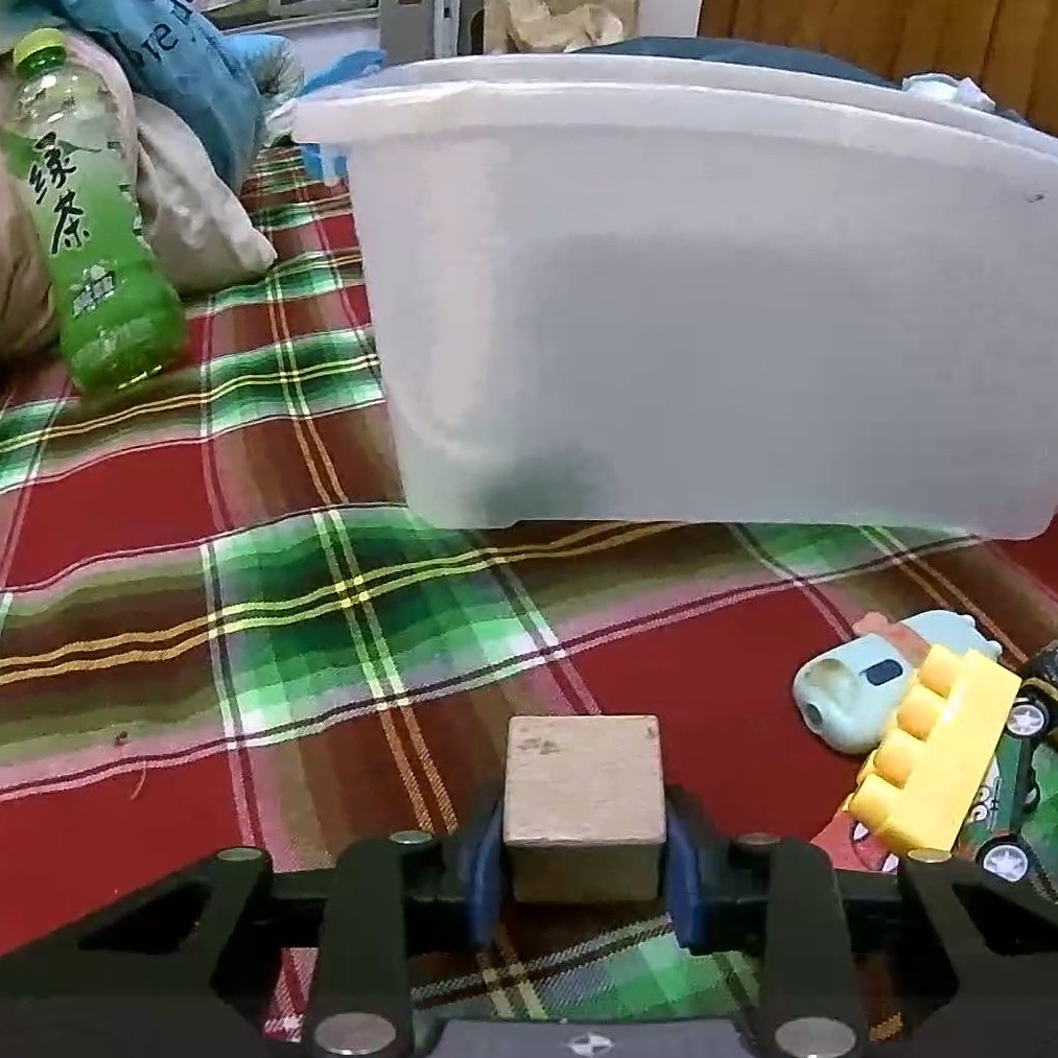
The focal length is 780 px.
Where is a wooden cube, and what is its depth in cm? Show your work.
Position in the image: (584, 795)
Edge pixels: (584, 716), (584, 904)
Size in the image = 904 − 716 = 188 px
Real size ≈ 3.4 cm
Depth = focal length × real size ÷ size in the image = 780 × 3.4 ÷ 188 = 14.1 cm
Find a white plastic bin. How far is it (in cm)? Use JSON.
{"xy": [741, 304], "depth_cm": 18.7}
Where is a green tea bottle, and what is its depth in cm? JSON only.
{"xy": [93, 220], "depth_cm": 27.0}
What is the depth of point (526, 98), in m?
0.142
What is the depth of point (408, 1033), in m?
0.060
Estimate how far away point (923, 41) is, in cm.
86.0
